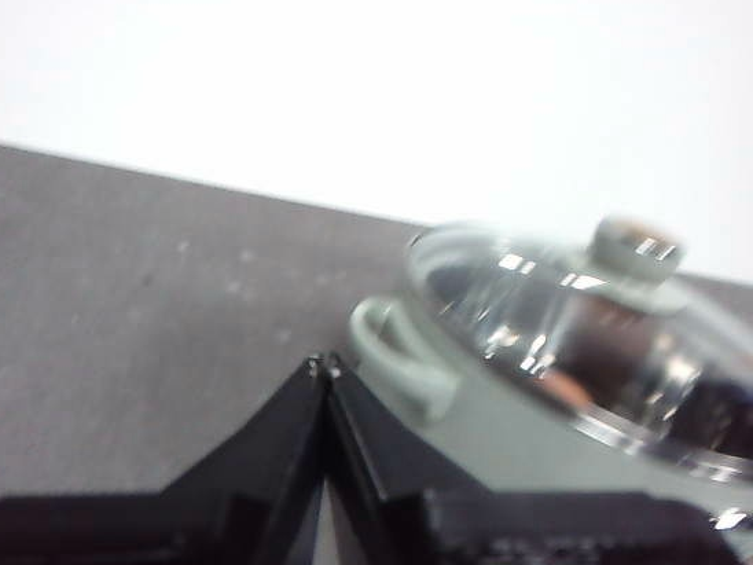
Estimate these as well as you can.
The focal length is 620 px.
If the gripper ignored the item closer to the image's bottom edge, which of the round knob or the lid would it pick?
The round knob.
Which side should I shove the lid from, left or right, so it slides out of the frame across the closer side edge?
Left.
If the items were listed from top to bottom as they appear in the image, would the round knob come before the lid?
Yes.
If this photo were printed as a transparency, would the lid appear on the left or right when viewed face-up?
Right.
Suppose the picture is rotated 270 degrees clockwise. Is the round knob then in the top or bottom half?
Top.
